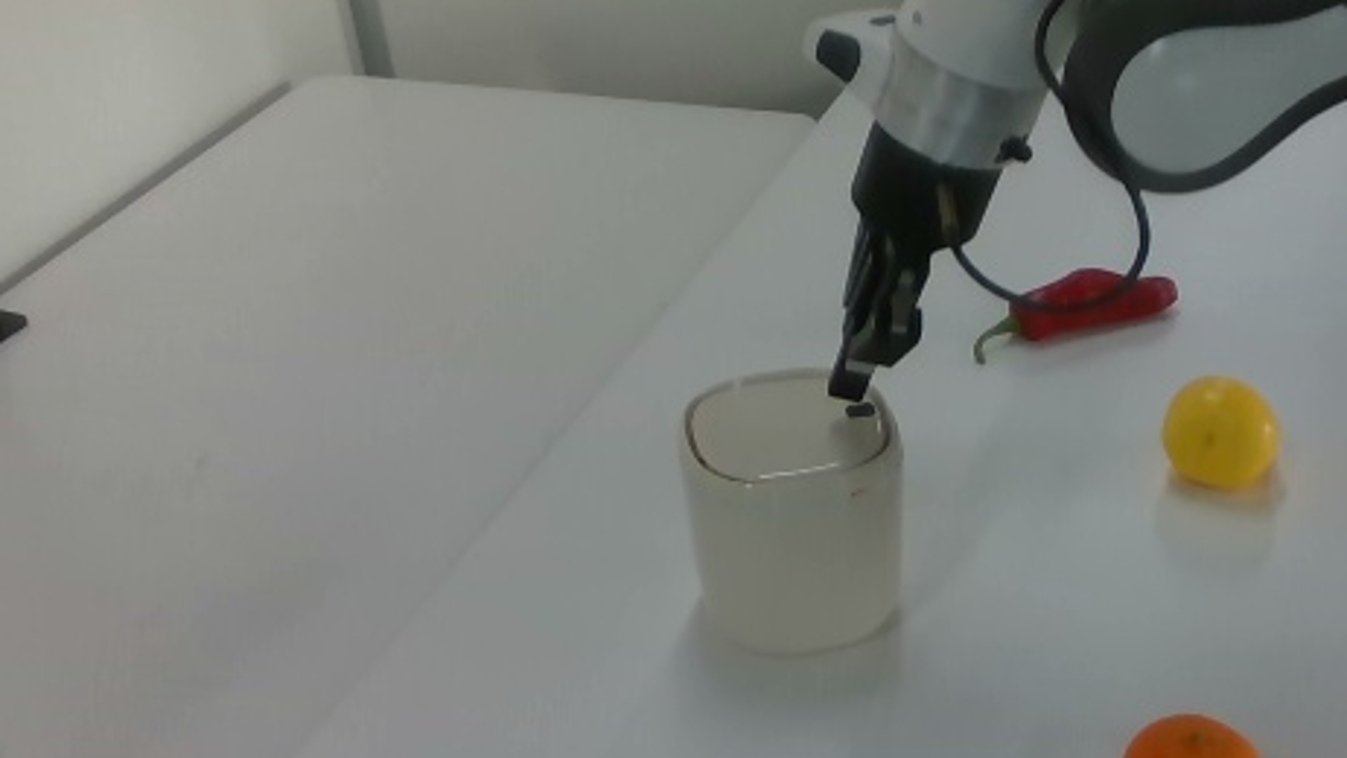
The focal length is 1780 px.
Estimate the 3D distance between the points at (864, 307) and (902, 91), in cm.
13.9
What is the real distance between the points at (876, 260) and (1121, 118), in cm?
21.4
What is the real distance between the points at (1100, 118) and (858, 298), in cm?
22.8
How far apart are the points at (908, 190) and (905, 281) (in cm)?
5.3
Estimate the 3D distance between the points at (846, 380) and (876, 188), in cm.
13.4
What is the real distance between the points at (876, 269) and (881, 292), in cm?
1.6
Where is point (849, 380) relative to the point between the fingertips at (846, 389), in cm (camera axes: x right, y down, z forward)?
0.1, -0.4, -2.2
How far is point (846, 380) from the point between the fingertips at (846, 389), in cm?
2.2
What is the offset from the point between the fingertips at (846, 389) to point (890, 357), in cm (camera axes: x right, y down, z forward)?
2.2, -1.3, -6.5
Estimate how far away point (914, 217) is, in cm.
94.2
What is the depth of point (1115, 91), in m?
0.791
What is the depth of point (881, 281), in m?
0.972
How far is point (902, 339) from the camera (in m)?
0.966
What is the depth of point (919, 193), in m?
0.933
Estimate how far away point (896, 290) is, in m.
0.964
